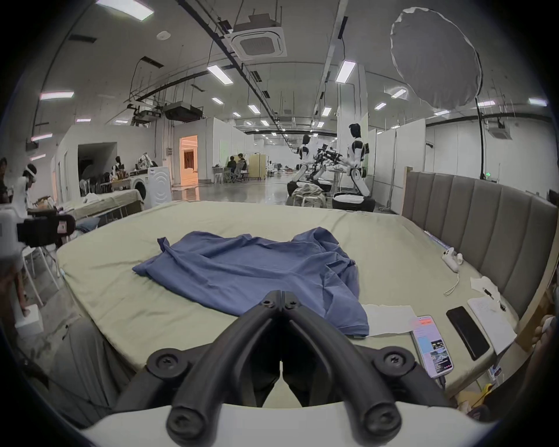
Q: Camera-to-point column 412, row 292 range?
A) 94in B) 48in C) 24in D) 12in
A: D)
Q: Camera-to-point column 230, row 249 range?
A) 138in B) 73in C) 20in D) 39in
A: C)
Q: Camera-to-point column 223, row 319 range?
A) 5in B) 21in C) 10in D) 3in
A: C)
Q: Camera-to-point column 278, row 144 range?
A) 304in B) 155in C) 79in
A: A)
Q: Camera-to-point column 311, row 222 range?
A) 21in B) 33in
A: B)
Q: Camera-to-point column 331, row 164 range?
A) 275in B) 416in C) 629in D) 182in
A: D)
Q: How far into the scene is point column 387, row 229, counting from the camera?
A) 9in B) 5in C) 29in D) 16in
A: C)
